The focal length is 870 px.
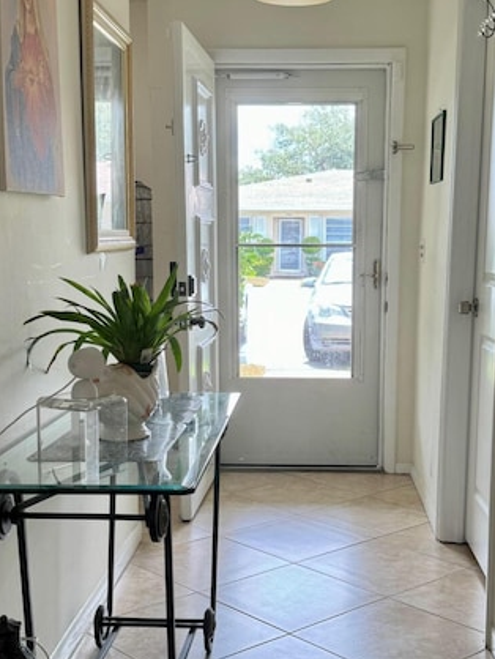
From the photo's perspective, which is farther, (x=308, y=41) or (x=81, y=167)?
(x=308, y=41)

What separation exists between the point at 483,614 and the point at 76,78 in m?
2.09

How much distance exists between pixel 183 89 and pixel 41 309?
1383 millimetres

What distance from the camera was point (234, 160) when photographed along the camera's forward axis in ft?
14.5

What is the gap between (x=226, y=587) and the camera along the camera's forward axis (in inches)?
117

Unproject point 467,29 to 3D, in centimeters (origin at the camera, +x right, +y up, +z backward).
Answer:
(82, 111, -325)

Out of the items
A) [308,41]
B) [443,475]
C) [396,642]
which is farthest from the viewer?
[308,41]

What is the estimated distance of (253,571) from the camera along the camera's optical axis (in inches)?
123

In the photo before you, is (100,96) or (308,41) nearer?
(100,96)

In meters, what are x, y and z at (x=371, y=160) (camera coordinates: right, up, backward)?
(0.62, 0.85, -4.39)

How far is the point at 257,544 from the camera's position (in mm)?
3394

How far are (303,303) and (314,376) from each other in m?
0.38

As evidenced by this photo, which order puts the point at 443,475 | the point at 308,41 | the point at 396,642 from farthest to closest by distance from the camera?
the point at 308,41 → the point at 443,475 → the point at 396,642

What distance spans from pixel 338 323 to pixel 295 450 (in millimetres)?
703

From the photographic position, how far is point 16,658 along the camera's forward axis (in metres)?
1.57

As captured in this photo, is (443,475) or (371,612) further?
(443,475)

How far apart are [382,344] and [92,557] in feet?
7.03

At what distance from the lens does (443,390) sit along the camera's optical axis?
3405mm

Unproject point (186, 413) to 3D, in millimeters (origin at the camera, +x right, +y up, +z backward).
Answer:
(-166, -234, -2384)

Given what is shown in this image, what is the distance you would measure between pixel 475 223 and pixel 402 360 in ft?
4.02

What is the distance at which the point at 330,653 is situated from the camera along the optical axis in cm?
248

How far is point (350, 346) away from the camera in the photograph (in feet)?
14.8

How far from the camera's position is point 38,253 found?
2.25 meters
